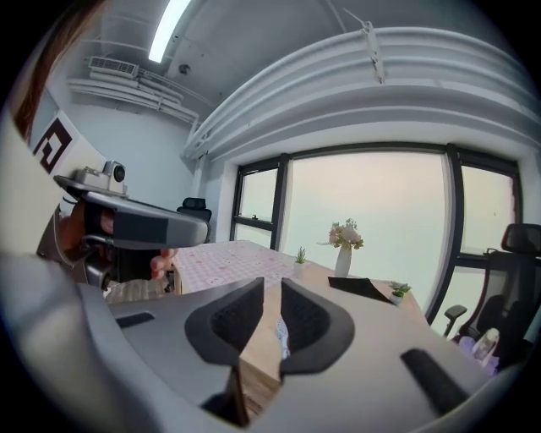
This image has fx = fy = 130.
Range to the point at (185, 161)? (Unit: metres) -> Approximately 2.154 metres.
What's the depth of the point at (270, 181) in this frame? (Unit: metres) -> Approximately 1.688 metres.
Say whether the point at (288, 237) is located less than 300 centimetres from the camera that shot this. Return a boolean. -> True
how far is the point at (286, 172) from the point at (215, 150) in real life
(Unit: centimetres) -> Approximately 145.5 centimetres.
